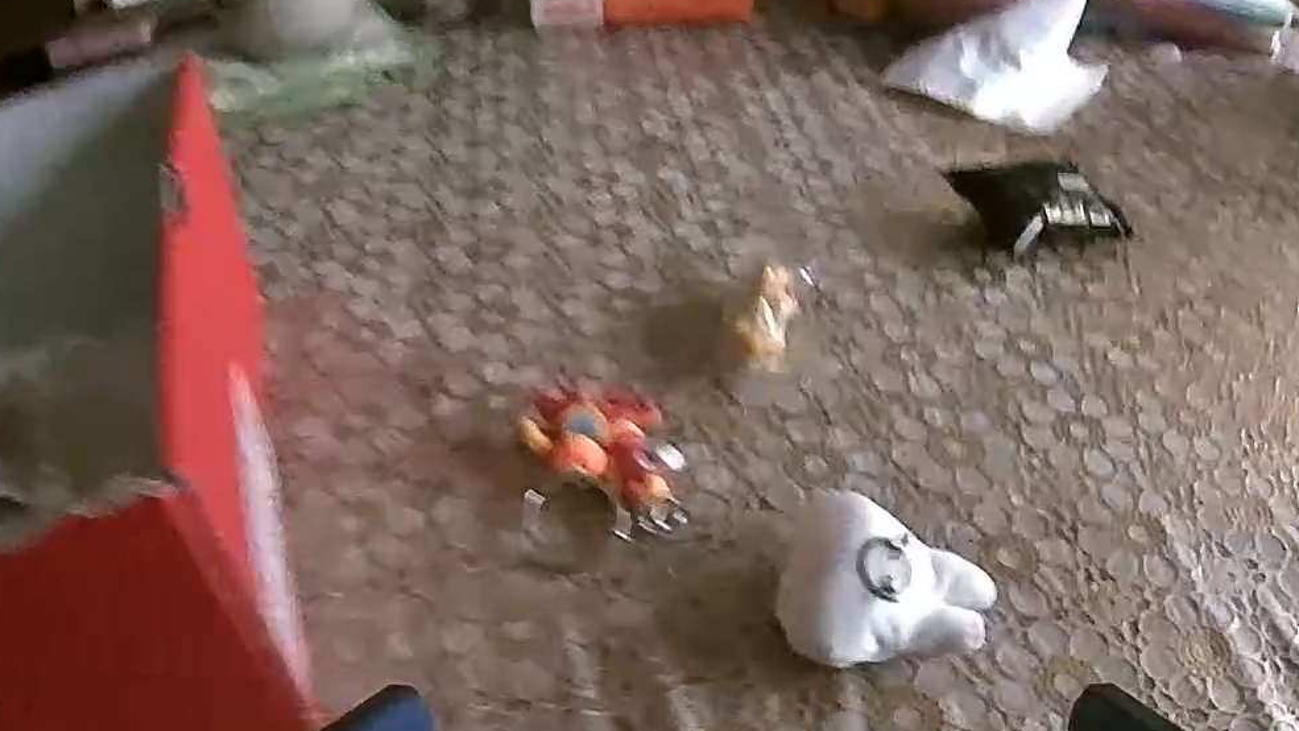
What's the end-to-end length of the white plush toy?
6cm

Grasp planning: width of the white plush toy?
4cm

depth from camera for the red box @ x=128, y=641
17cm

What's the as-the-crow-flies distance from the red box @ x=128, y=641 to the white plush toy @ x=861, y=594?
17cm

